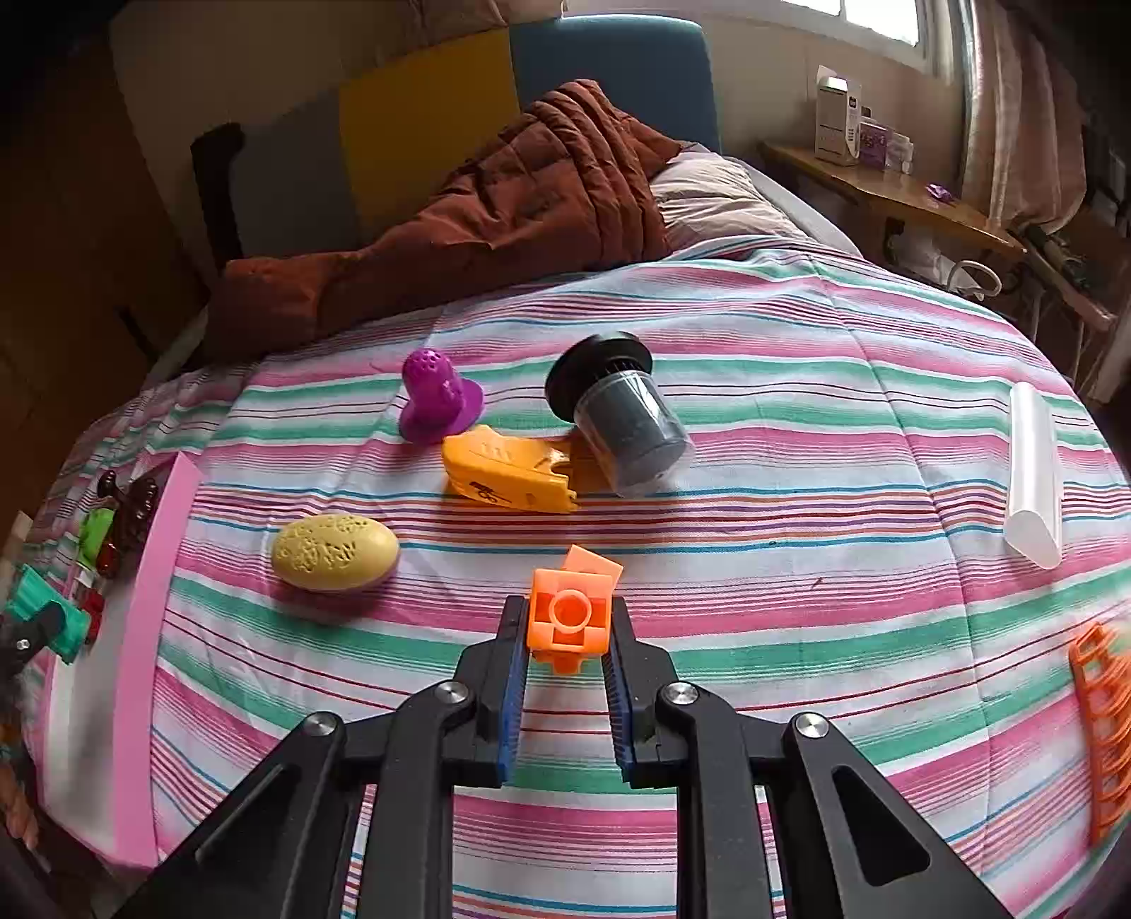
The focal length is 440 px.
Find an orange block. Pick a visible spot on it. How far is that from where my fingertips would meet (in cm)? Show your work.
Where the fingertips would meet: pixel (566, 614), depth ≈ 12.9 cm
Orange block: pixel (571, 604), depth ≈ 10.3 cm
Ahead = object depth - fingertip depth = 10.3 - 12.9 = -2.6 cm
Right of the fingertips ≈ 0.1 cm
Down from the fingertips ≈ -1.0 cm
Total distance = sqrt(ahead^2 + right^2 + down^2) = sqrt((-2.6)^2 + 0.1^2 + (-1.0)^2) = 2.8 cm
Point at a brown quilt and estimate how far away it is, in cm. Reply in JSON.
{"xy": [555, 196], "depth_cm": 32.1}
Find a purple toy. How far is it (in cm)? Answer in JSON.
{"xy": [445, 404], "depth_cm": 24.3}
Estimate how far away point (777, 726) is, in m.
0.070
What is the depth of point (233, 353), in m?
0.352
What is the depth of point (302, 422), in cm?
27.7
